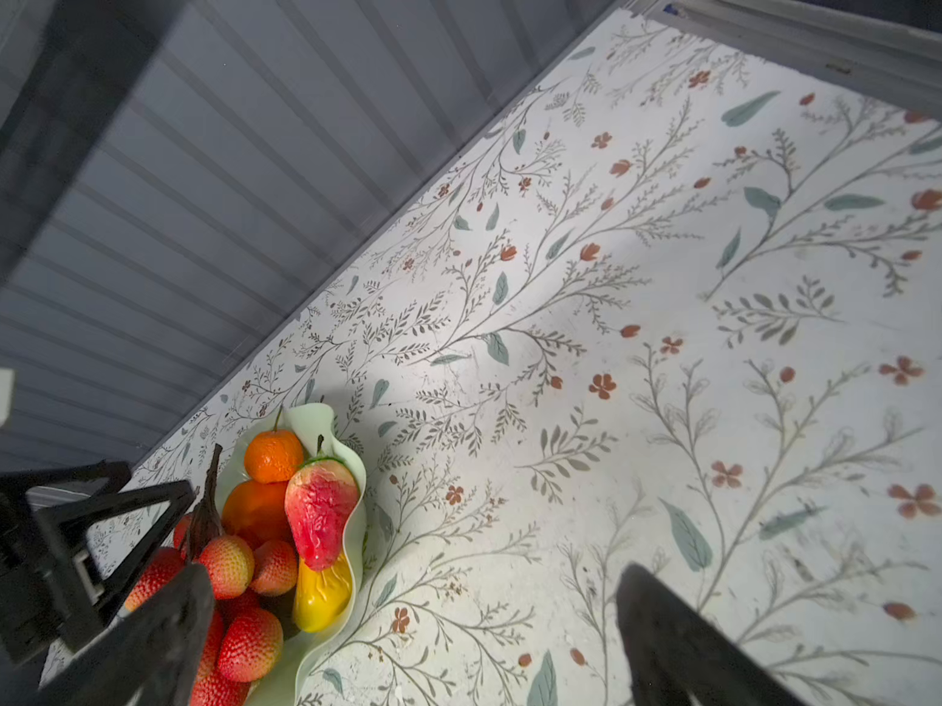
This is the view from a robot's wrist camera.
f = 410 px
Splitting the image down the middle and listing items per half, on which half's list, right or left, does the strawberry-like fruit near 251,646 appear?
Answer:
Left.
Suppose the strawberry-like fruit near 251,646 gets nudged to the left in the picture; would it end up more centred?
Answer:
No.
